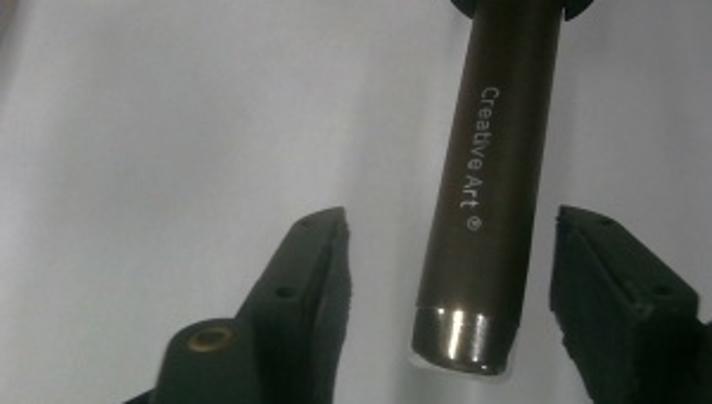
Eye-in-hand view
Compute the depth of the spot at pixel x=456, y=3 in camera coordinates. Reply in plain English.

I'd say 12.0 centimetres.

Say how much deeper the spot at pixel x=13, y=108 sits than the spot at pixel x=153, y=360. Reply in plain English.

Estimated 3.8 centimetres.

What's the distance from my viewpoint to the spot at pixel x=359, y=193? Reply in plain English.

16.0 centimetres.

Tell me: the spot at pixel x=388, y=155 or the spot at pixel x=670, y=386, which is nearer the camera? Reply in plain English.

The nearer one is the spot at pixel x=670, y=386.

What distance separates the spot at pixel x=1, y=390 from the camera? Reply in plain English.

I'd estimate 16.3 centimetres.

